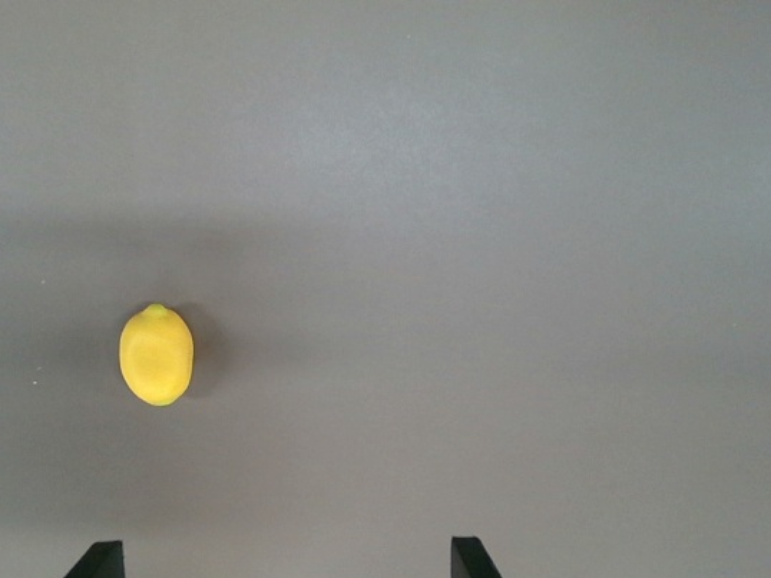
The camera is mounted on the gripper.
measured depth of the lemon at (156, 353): 46.3 centimeters
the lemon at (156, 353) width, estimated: 6.4 centimeters
